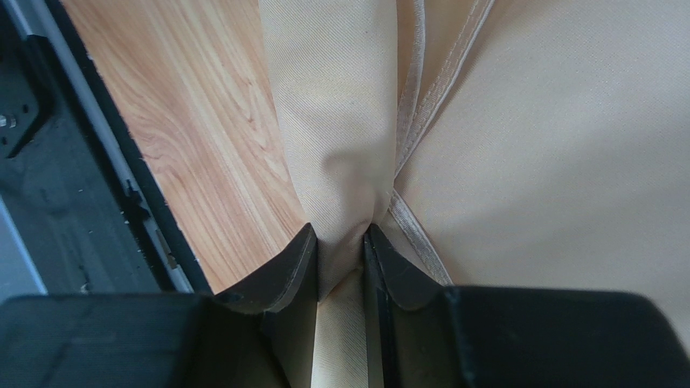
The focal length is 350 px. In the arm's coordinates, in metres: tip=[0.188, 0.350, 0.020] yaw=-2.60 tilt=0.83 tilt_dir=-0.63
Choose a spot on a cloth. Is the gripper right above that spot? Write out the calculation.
Cloth: at (340, 145)
Where the gripper would land: (339, 232)
Gap right in the image ≈ 0.009 m
Gap up in the image ≈ 0.037 m
Image right, in the arm's axes = (cos(yaw), sin(yaw)) = (cos(-2.60), sin(-2.60)) = (-0.857, -0.516)
Image up, in the arm's axes = (-sin(yaw), cos(yaw)) = (0.516, -0.857)
Move = gap right * image right + gap up * image up = 0.009 * (-0.857, -0.516) + 0.037 * (0.516, -0.857) = (0.011, -0.036) m
Target = tip + move = (0.188, 0.350) + (0.011, -0.036) = (0.199, 0.314) m
Distance to move = sqrt(0.011^2 + (-0.036)^2) = 0.038 m
Lined up (within 0.02 m)? 0.038 >= 0.02, so no
